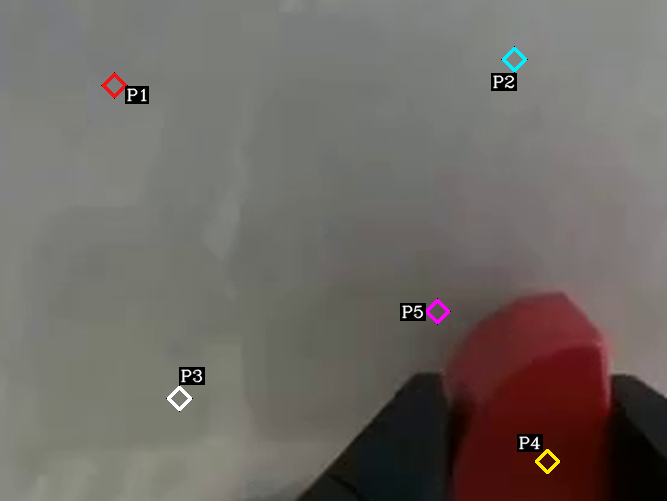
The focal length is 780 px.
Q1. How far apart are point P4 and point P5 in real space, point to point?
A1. About 0.034 metres

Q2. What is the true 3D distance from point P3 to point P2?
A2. About 0.071 metres

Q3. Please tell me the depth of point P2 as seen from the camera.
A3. About 0.112 metres

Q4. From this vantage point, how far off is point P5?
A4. About 0.117 metres

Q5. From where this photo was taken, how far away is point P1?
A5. About 0.115 metres

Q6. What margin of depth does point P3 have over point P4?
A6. About 0.033 metres

